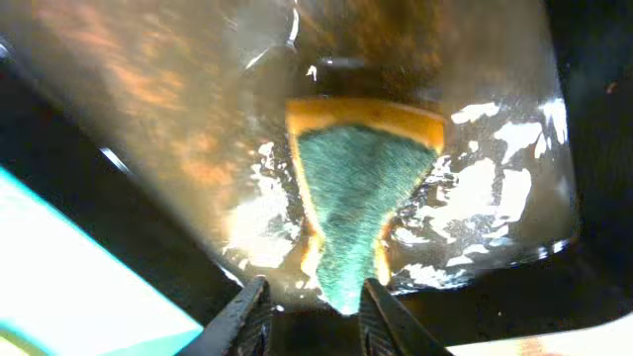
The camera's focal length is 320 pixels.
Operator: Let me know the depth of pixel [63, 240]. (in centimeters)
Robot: About 20.2 cm.
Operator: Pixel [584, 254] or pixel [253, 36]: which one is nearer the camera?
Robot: Pixel [253, 36].
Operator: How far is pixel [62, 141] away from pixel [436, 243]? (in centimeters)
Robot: About 17.6 cm.
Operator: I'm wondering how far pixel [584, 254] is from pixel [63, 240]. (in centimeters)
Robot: About 28.3 cm.
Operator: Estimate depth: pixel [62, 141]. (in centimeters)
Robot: About 13.4 cm.
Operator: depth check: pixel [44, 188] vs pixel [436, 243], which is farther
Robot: Pixel [436, 243].
